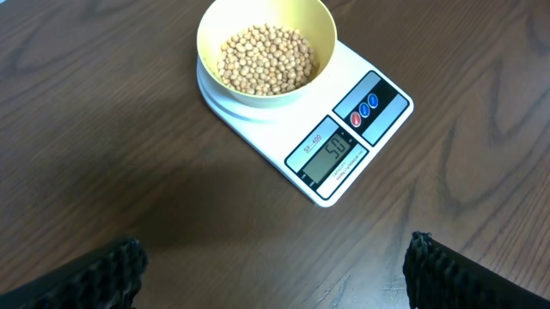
Work out how far the gripper fingertips are from the bowl at (322, 25). A rough figure will do. Tell me briefly. Answer: About 223 millimeters.
How far forward, along the gripper's axis, is the scale at (284, 136) from the tips of the jaws? A rough figure will do. Tell me briefly. Answer: Looks like 180 millimeters.
Hey, is the hand aimed at the scale at (284, 136) to within about 20 millimeters? Reply YES or NO. Answer: NO
